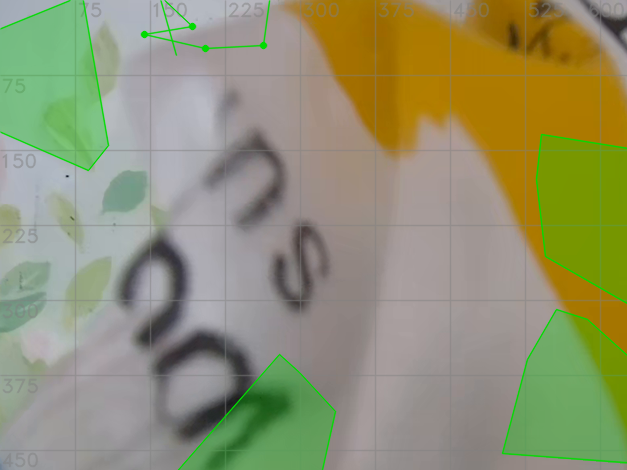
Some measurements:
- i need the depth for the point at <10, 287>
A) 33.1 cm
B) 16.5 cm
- A
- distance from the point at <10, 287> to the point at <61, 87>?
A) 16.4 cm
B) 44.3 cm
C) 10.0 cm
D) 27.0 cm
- C
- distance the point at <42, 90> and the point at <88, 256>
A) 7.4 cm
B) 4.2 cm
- A
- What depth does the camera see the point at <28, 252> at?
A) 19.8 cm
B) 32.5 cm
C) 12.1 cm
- B
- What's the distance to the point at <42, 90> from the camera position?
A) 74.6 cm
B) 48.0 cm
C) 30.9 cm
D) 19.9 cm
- C
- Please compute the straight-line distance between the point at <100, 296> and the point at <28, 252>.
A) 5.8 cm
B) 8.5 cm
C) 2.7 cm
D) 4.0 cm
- D
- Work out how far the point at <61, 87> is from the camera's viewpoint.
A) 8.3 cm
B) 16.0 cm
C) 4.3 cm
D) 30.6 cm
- D
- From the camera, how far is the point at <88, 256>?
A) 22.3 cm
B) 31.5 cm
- B
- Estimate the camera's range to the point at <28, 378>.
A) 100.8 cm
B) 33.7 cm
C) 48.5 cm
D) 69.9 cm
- B
